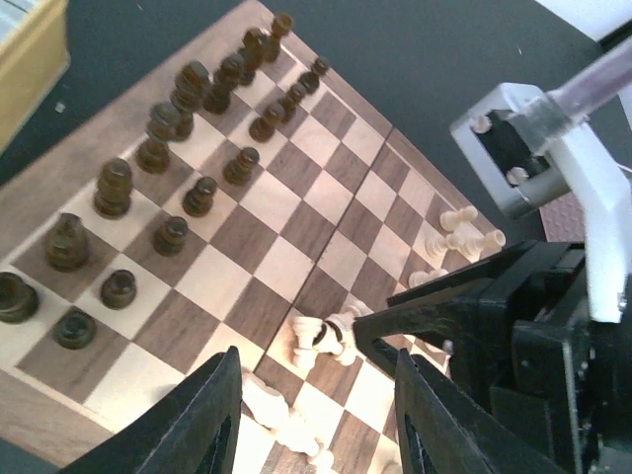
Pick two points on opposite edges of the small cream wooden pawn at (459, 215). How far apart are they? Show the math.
True span ≈ 2.7 cm
Edge pixels: (442, 225), (474, 207)
Apparent span = √((474 − 442)² + (225 − 207)²) = 37 px
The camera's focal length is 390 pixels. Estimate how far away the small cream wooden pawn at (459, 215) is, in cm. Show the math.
Distance = focal length × true span / apparent span = 390 × 2.7 / 37 = 28.5 cm
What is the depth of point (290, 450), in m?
0.198
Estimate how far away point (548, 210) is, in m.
0.429
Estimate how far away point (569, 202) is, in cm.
40.9
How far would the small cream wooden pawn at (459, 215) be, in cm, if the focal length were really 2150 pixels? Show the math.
Distance = focal length × true span / apparent span = 2150 × 2.7 / 37 = 156.9 cm
